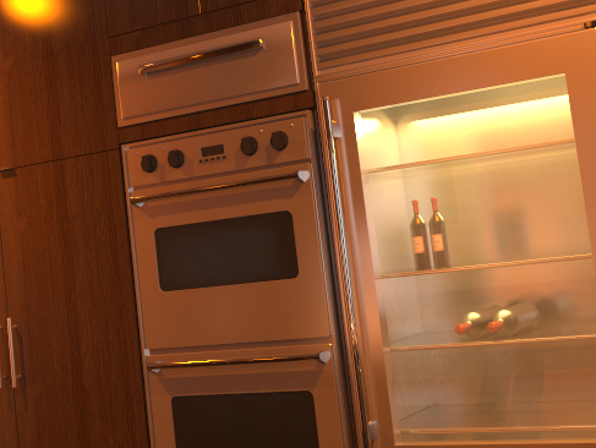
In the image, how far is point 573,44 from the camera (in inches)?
119

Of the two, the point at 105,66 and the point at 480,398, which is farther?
the point at 105,66

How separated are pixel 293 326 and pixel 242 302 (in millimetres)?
196

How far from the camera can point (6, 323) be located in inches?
160

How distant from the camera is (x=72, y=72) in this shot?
3897 millimetres

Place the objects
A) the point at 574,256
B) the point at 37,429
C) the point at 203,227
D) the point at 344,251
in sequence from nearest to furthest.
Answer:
the point at 574,256, the point at 344,251, the point at 203,227, the point at 37,429

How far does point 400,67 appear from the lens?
327 cm

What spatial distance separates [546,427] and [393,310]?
0.55 meters

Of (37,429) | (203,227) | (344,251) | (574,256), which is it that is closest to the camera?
(574,256)

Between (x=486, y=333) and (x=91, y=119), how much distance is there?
1603mm

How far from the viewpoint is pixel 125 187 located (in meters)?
3.82

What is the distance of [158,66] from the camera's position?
3672mm

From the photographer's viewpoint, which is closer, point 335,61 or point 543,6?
point 543,6

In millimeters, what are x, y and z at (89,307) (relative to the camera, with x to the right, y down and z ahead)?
(-743, 298, 3883)

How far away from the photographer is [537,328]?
10.3ft

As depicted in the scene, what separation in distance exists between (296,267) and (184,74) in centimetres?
77

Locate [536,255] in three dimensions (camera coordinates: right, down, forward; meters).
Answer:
(0.67, 0.09, 3.12)

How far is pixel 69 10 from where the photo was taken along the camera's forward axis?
3901 mm

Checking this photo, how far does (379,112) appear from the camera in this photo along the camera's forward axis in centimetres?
333

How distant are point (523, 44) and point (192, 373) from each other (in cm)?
153

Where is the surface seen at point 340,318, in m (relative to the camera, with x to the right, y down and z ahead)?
(0.13, 0.29, 3.43)

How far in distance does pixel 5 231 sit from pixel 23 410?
66cm

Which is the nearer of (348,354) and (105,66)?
(348,354)
